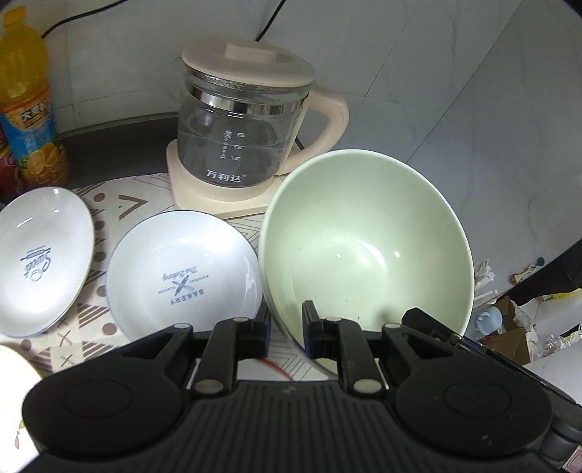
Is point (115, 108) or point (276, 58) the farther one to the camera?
point (115, 108)

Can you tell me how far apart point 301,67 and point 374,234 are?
7.80 inches

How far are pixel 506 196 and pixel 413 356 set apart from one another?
81.9 cm

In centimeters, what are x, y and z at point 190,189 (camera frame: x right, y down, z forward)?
(-12.7, -6.7, 33.0)

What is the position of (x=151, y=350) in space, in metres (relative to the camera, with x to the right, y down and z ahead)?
(-0.046, 0.036, 0.077)

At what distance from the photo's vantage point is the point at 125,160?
34.1cm

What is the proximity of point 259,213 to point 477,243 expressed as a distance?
0.740 meters

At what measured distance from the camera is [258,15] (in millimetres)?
289

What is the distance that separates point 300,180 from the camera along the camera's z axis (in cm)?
16.2

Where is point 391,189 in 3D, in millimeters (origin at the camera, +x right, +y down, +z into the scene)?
(77, -39, 189)

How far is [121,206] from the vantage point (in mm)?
306

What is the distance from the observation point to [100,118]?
311 millimetres

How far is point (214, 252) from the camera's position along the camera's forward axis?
1.027 ft

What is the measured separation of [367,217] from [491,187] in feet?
2.339

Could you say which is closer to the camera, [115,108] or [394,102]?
[115,108]

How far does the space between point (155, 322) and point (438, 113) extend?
0.903 m

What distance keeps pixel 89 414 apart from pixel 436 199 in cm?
21.7

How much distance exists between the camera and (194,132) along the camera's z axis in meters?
0.263

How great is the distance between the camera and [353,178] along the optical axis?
0.186 meters

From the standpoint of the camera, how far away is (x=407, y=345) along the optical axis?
7.9 centimetres

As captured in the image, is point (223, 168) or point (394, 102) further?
point (394, 102)

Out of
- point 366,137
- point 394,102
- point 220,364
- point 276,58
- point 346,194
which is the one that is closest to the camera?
point 220,364

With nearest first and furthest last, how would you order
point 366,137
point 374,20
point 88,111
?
point 88,111, point 374,20, point 366,137
